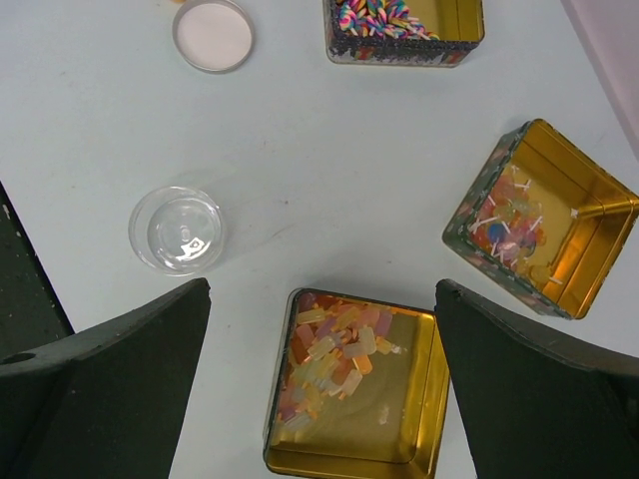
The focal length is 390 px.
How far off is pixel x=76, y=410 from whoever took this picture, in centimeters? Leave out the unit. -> 7.1
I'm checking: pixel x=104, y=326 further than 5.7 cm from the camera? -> Yep.
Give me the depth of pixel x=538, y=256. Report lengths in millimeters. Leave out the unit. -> 474
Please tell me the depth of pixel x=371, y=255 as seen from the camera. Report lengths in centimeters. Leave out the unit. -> 44.3
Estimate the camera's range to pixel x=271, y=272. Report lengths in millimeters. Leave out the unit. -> 421
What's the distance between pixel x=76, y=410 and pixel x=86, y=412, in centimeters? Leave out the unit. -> 0.3
